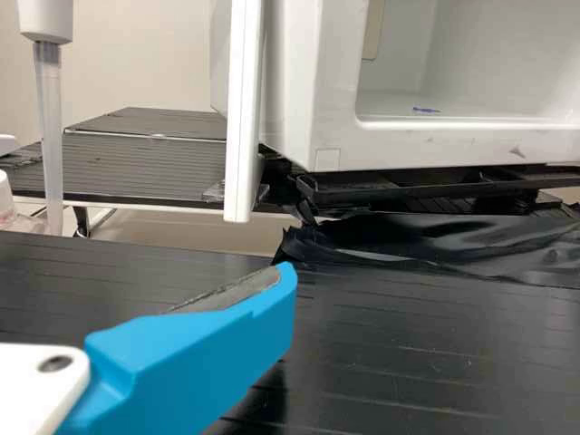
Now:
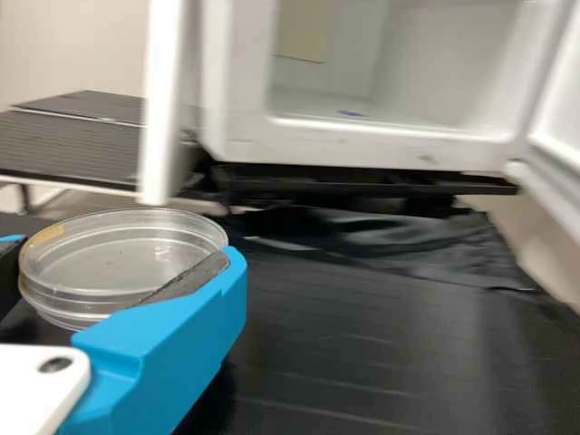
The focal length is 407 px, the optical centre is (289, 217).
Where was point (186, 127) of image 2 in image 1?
[261, 139]
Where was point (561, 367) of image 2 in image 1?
out of view
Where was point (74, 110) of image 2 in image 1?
[125, 128]
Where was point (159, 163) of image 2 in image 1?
[243, 178]
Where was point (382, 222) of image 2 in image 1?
[471, 224]
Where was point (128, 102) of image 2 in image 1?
[176, 116]
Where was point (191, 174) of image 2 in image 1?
[262, 186]
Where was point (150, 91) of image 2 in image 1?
[231, 105]
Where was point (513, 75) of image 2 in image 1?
out of view
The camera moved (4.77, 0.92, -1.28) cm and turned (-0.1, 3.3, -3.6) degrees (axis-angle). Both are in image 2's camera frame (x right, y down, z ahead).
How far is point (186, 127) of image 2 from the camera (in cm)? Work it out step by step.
Match in image 1: (261, 139)
Lens distortion: small
Without the rotation = (261, 139) rotated by (0.1, -3.3, 3.6) degrees = (242, 135)
Shift in x = 242 - 186 = 56 px
Pixels from centre = 242 - 289 = -47 px
Depth = (focal length · move right - pixels from centre · move ahead) / shift = (407 · 4.77 - (-47) · (-1.28)) / 56 = (1941.39 - 60.16) / 56 = 1881.23 / 56 = 33.6 cm
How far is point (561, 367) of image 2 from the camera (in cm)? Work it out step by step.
Match in image 1: out of view, so can't triangulate
Depth by eye ≈ 20.7 cm
